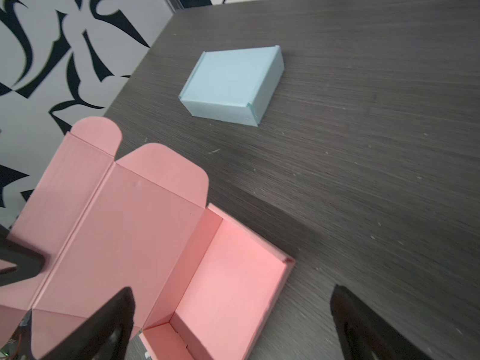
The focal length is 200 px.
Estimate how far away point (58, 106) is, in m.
0.545
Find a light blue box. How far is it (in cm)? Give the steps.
Location: (232, 81)
Edge pixels: (225, 121), (236, 50)
Span in pixels = sqrt((236 - 225)^2 + (121 - 50)^2) = 72 px
Actual span ≈ 11.1 cm
Depth = focal length * actual span / span in pixels = 200 * 11.1 / 72 = 30.8 cm
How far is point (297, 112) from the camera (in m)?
0.287
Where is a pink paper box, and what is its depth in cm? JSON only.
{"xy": [120, 224], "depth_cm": 19.2}
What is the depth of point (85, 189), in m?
0.176
